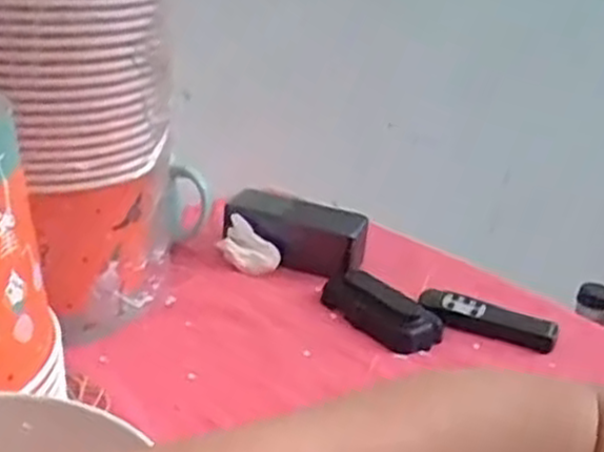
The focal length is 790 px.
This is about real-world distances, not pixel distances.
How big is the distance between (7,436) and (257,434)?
5.01 inches

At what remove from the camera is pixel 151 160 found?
0.579 m

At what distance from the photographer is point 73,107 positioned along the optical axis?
1.706 feet

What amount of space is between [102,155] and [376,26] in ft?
0.686

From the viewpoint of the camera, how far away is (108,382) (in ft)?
1.819

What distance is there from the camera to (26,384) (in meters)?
0.399

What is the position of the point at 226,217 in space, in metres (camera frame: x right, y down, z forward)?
(-0.070, -0.008, 0.741)

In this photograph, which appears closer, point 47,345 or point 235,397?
point 47,345

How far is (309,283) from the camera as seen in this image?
71.9cm

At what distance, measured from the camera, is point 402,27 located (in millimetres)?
533

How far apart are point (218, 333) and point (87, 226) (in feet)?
0.457

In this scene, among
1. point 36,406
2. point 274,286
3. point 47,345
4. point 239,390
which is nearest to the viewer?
point 36,406

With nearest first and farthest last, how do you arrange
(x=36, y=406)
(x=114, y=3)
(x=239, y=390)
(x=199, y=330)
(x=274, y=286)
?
1. (x=36, y=406)
2. (x=114, y=3)
3. (x=239, y=390)
4. (x=199, y=330)
5. (x=274, y=286)

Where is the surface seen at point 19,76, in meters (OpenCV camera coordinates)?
(-0.176, -0.093, 0.493)

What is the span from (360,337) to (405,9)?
0.874 feet

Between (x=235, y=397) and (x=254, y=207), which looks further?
(x=254, y=207)

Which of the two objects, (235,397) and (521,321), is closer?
(235,397)

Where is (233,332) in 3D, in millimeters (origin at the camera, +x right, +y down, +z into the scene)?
(-55, 85, 631)

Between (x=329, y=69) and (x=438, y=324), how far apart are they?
0.760 ft

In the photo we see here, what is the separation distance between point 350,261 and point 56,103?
0.311 metres

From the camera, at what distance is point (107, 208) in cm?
56.3

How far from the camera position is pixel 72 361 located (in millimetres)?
580

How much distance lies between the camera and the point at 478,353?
641mm
